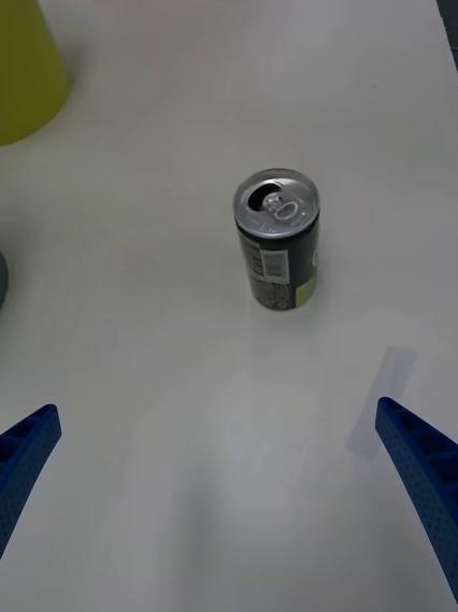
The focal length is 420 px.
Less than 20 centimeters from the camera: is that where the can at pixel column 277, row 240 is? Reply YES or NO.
NO
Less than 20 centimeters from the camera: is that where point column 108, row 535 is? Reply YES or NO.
NO
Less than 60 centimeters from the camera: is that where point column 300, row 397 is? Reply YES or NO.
YES
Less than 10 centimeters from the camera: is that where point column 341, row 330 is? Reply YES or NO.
NO
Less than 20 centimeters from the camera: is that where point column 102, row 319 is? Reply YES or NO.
NO
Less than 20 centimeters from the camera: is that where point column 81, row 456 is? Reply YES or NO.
NO
